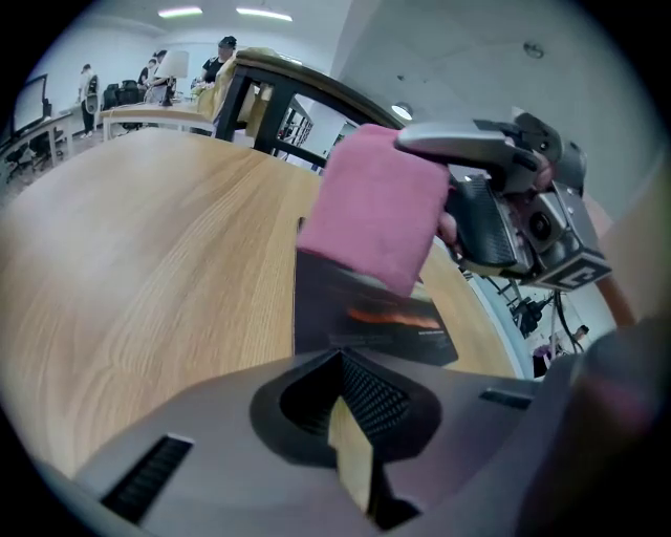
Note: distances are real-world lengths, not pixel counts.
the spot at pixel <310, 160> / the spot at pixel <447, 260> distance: 62.8 centimetres
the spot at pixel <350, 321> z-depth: 13.9 centimetres
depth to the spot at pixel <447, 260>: 54.9 centimetres
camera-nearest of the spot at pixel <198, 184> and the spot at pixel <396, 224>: the spot at pixel <396, 224>
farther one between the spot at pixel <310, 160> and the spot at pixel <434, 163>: the spot at pixel <310, 160>
